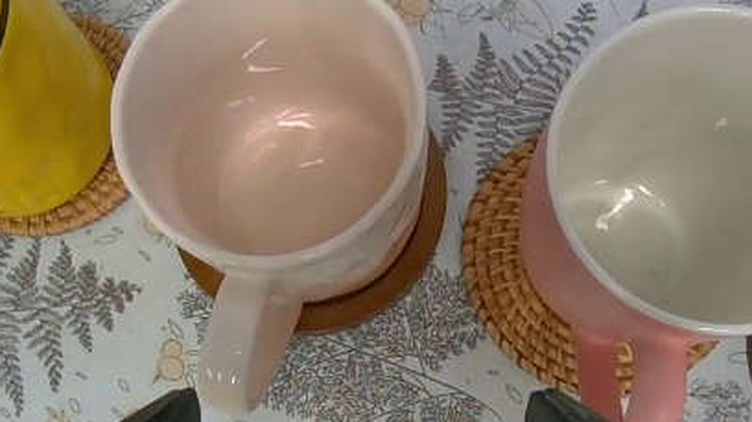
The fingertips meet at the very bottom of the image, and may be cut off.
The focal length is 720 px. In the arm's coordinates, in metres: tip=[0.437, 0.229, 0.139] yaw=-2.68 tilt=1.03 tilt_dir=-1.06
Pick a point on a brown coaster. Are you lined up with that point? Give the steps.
Brown coaster: at (529, 332)
Where the gripper would land if lowered vertically: (393, 418)
Gap right in the picture ≈ 0.052 m
Gap up in the picture ≈ 0.032 m
Picture right, in the arm's axes = (cos(yaw), sin(yaw)) = (cos(-2.68), sin(-2.68)) = (-0.895, -0.445)
Picture up, in the arm's axes = (-sin(yaw), cos(yaw)) = (0.445, -0.895)
Move = gap right × picture right + gap up × picture up = 0.052 × (-0.895, -0.445) + 0.032 × (0.445, -0.895) = (-0.032, -0.052) m
Goal = tip + move = (0.437, 0.229) + (-0.032, -0.052) = (0.405, 0.177) m
Distance to move = √((-0.032)² + (-0.052)²) = 0.061 m
Lined up (within 0.02 m)? 0.061 ≥ 0.02, so no
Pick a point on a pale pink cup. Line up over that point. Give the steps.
Pale pink cup: at (710, 185)
Where the gripper would land if lowered vertically: (393, 418)
Gap right in the picture ≈ 0.109 m
Gap up in the picture ≈ 0.077 m
Picture right, in the arm's axes = (cos(yaw), sin(yaw)) = (cos(-2.68), sin(-2.68)) = (-0.895, -0.445)
Picture up, in the arm's axes = (-sin(yaw), cos(yaw)) = (0.445, -0.895)
Move = gap right × picture right + gap up × picture up = 0.109 × (-0.895, -0.445) + 0.077 × (0.445, -0.895) = (-0.063, -0.117) m
Goal = tip + move = (0.437, 0.229) + (-0.063, -0.117) = (0.374, 0.112) m
Distance to move = √((-0.063)² + (-0.117)²) = 0.133 m
Already lined up (within 0.02 m)? 0.133 ≥ 0.02, so no
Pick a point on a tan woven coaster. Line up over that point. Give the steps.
Tan woven coaster: at (104, 194)
Where the gripper would land if lowered vertically: (393, 418)
Gap right in the picture ≈ -0.116 m
Gap up in the picture ≈ 0.089 m
Picture right, in the arm's axes = (cos(yaw), sin(yaw)) = (cos(-2.68), sin(-2.68)) = (-0.895, -0.445)
Picture up, in the arm's axes = (-sin(yaw), cos(yaw)) = (0.445, -0.895)
Move = gap right × picture right + gap up × picture up = -0.116 × (-0.895, -0.445) + 0.089 × (0.445, -0.895) = (0.143, -0.028) m
Goal = tip + move = (0.437, 0.229) + (0.143, -0.028) = (0.580, 0.201) m
Distance to move = √(0.143² + (-0.028)²) = 0.146 m
Already lined up (within 0.02 m)? 0.146 ≥ 0.02, so no
